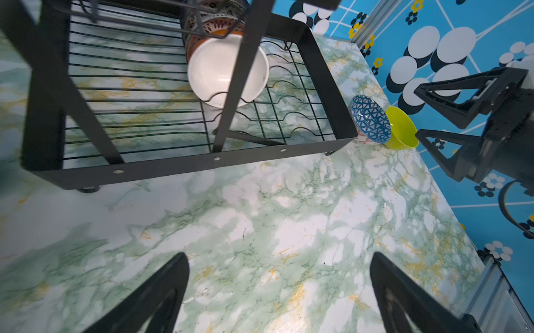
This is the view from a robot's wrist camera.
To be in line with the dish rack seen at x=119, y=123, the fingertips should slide 8.4 inches to the left.
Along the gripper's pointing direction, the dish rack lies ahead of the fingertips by 7.3 inches.
